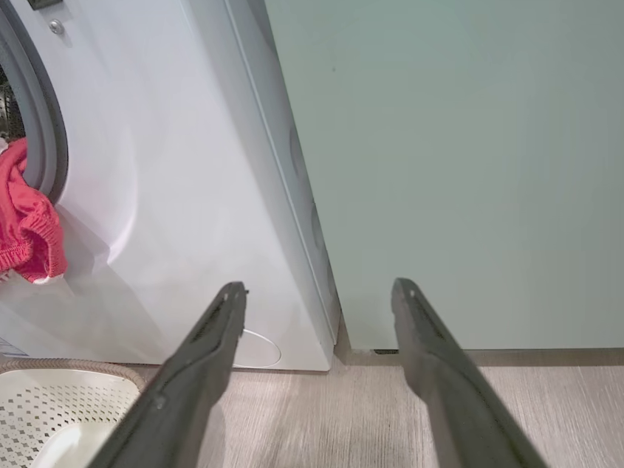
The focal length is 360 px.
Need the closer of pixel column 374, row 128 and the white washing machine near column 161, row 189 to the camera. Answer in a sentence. Pretty sure it's pixel column 374, row 128.
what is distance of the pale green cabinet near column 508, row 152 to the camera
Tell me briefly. Roughly 23.2 cm.
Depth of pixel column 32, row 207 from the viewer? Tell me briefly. Looks like 29.9 cm.
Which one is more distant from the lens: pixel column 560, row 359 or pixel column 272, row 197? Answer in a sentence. The more distant is pixel column 560, row 359.
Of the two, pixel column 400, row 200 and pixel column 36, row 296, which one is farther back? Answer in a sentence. Pixel column 36, row 296 is further.
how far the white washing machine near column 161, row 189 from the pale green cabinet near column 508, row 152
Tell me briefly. Straight line: 25.2 cm.
